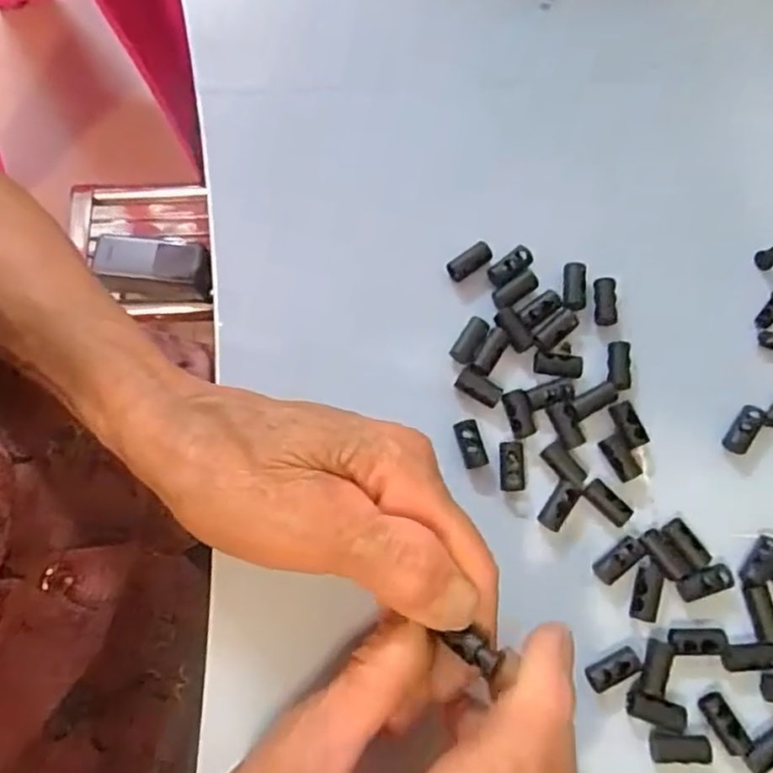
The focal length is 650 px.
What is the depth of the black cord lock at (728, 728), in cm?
21.9
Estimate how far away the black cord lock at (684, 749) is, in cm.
21.7
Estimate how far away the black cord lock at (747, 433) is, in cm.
24.7
